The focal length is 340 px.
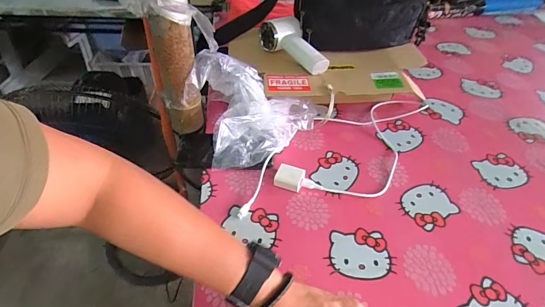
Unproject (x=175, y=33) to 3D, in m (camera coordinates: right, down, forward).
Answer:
(-0.139, -0.171, 0.491)

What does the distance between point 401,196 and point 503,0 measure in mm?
837

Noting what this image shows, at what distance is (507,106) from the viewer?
69.6cm

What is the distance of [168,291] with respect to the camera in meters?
1.212

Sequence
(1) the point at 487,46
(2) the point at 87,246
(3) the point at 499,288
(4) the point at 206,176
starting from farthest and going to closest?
1. (2) the point at 87,246
2. (1) the point at 487,46
3. (4) the point at 206,176
4. (3) the point at 499,288

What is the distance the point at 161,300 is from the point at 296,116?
1.005 metres

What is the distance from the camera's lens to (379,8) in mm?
627

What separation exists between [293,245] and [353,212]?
104mm

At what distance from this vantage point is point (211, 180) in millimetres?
549

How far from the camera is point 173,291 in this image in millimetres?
1206

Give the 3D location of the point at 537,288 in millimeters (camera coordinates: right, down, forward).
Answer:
(328, 167, 425)

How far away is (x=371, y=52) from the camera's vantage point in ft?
2.263

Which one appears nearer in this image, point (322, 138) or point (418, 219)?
point (418, 219)

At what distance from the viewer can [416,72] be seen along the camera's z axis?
0.777 meters

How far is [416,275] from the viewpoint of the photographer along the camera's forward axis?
438 millimetres

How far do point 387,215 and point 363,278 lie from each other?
108 mm

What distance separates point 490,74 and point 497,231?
1.461 ft

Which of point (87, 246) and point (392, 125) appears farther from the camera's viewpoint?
point (87, 246)

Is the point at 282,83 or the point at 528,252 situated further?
the point at 282,83

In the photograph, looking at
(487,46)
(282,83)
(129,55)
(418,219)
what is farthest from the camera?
(129,55)

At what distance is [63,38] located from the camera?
171.4 cm

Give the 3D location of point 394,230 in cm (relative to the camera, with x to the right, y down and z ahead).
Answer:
(17.2, 10.8, 48.3)

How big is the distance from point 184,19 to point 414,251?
0.448m
